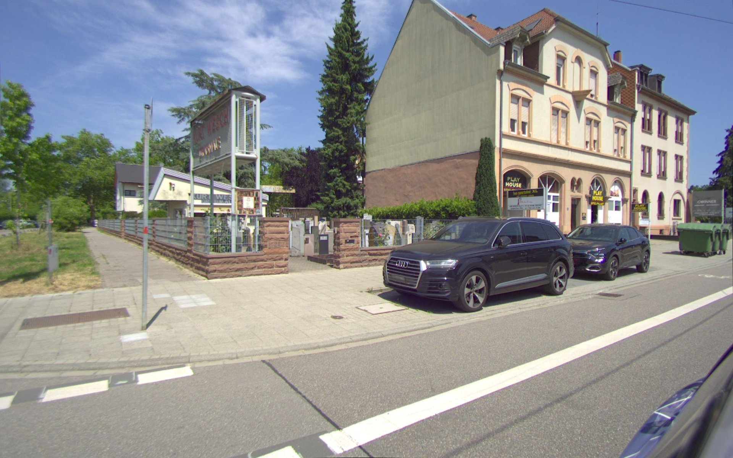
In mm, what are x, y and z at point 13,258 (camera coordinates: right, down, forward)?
(-11584, 1084, 12596)

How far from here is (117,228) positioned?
2880cm

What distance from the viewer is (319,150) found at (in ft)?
96.6

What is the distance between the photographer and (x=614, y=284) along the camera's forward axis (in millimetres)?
9735

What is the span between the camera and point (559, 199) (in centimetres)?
2349

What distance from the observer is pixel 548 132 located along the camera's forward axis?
73.1 feet

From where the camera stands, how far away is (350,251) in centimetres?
1100

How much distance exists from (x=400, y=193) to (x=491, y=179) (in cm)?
840

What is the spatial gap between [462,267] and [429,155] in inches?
719

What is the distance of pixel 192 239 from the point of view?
391 inches

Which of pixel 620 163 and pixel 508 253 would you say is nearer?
pixel 508 253

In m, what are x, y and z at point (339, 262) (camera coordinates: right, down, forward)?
(-0.65, 1.06, 10.91)

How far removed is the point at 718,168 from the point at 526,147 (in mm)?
65434

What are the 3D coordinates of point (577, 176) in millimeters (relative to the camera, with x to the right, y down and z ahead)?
(13762, -2980, 24130)

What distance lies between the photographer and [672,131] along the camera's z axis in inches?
1277

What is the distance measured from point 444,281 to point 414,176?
19.2m

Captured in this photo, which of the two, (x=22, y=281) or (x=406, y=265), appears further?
(x=22, y=281)

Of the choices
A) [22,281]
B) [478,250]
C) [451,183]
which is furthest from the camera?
[451,183]

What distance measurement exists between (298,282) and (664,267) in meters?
12.7

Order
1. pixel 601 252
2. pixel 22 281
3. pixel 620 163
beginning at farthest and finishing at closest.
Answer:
pixel 620 163, pixel 601 252, pixel 22 281

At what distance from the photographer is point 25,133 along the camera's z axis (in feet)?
47.4

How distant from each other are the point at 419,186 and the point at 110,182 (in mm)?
70603

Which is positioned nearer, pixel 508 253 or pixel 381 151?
pixel 508 253
